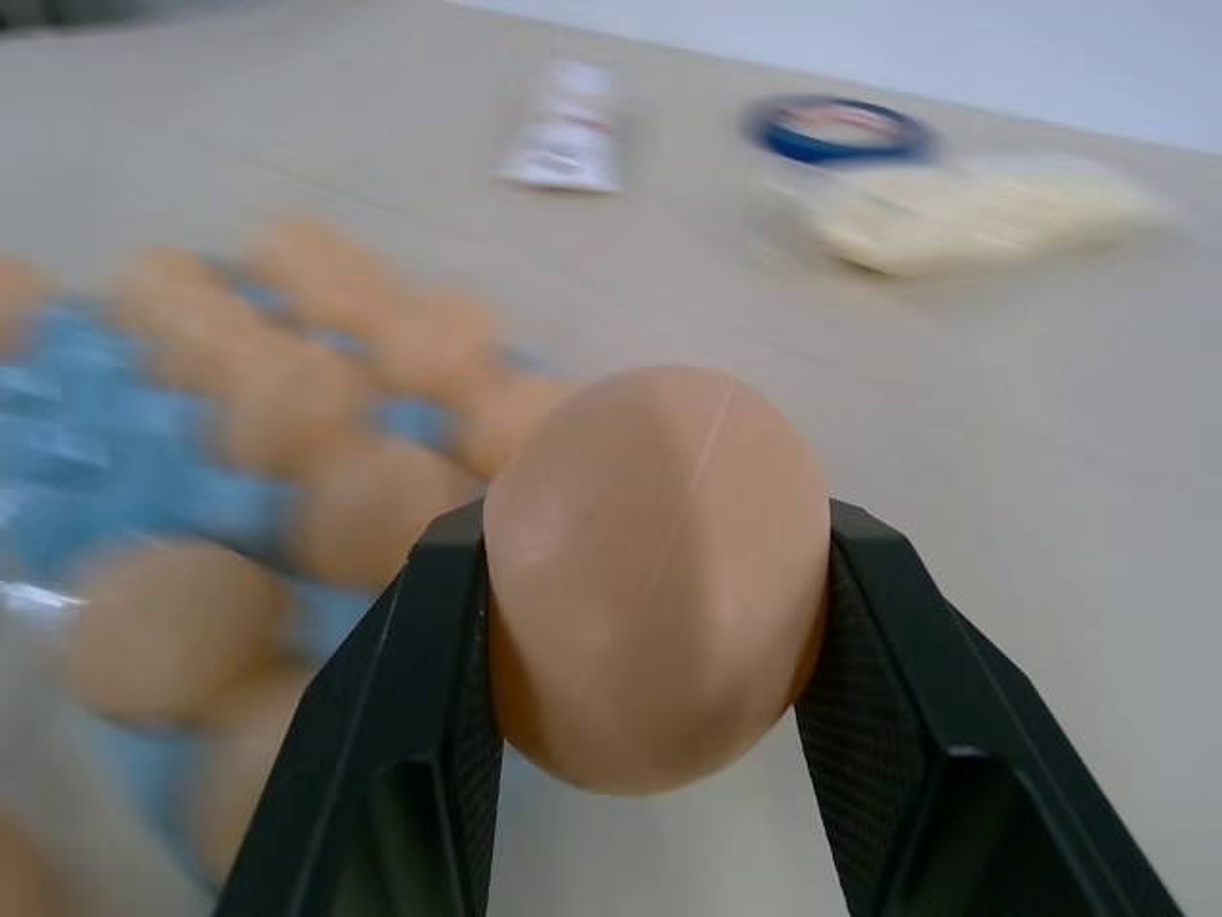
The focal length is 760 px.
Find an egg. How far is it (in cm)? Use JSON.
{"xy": [659, 516], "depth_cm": 7.1}
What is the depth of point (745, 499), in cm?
7.4
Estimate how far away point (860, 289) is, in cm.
34.8
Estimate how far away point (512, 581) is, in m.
0.072
